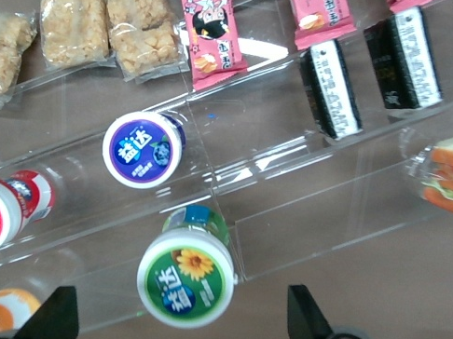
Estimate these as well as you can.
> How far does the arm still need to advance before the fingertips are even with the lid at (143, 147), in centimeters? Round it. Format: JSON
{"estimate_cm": 10}
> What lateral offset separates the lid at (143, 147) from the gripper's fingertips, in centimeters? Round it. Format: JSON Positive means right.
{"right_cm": -4}
